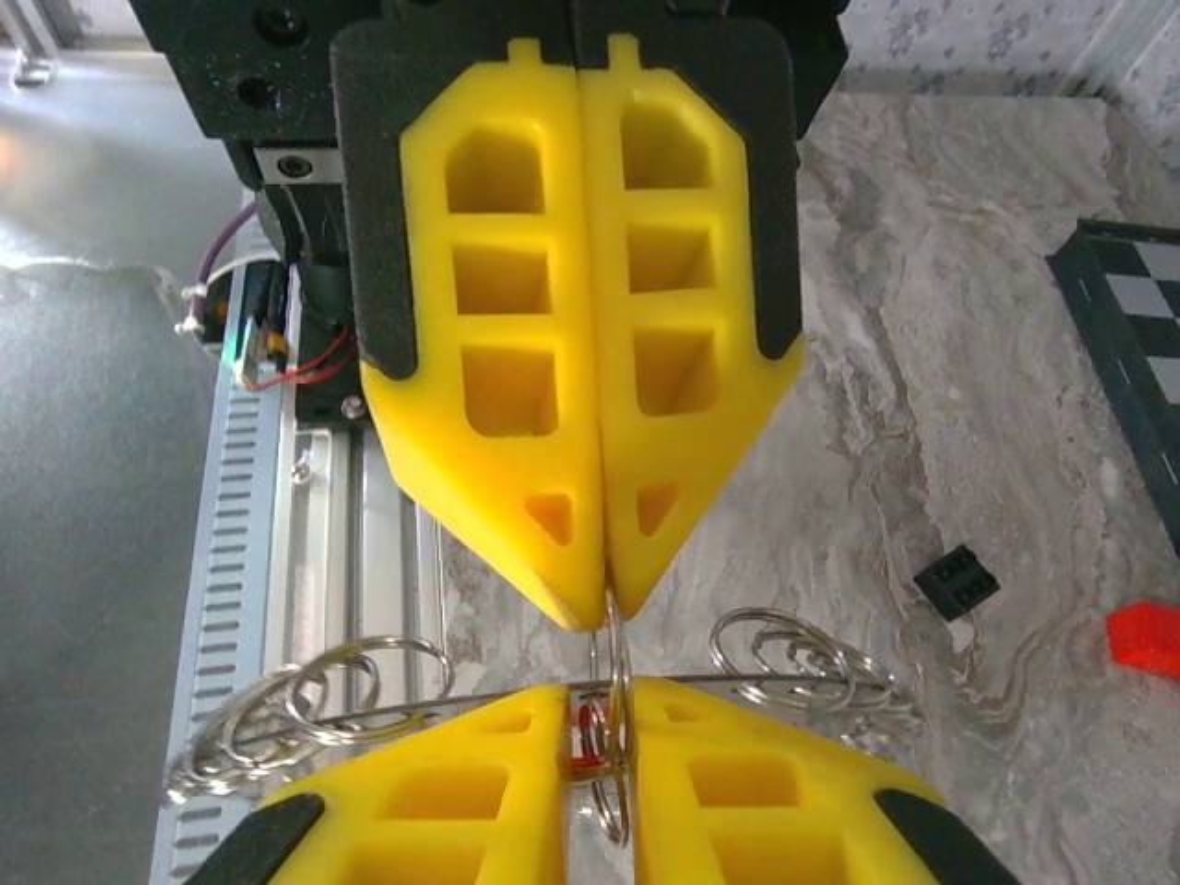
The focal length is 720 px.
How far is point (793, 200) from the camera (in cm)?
8.7
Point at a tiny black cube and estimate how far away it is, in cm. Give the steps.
Position in the image: (955, 581)
Edges: (931, 601), (982, 564)
Span in pixels = √((982 - 931)² + (601 - 564)²) = 63 px
Actual span ≈ 3.6 cm
Distance = focal length × actual span / span in pixels = 720 × 3.6 / 63 = 41.1 cm
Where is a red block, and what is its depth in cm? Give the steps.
Position in the image: (1145, 627)
Edges: (1143, 601), (1143, 670)
Span in pixels = 670 - 601 = 69 px
Actual span ≈ 3.9 cm
Distance = focal length × actual span / span in pixels = 720 × 3.9 / 69 = 40.7 cm
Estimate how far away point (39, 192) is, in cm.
50.7
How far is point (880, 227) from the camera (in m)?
0.596
